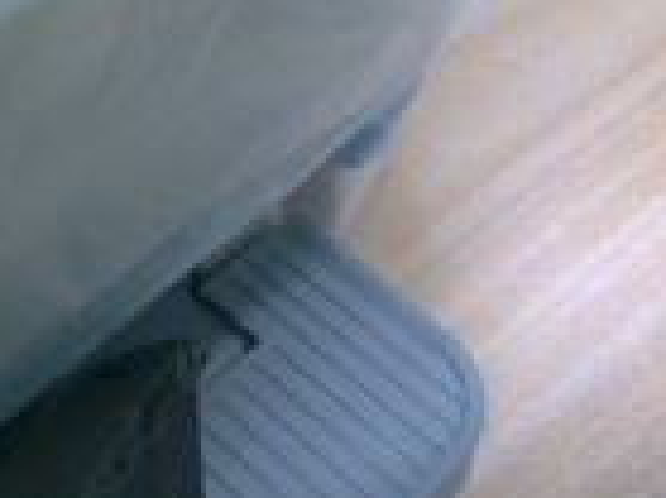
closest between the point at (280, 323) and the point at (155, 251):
The point at (155, 251).
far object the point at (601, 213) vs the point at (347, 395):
The point at (601, 213).
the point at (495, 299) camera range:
13.8 centimetres.
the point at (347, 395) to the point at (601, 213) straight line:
5.3 centimetres.
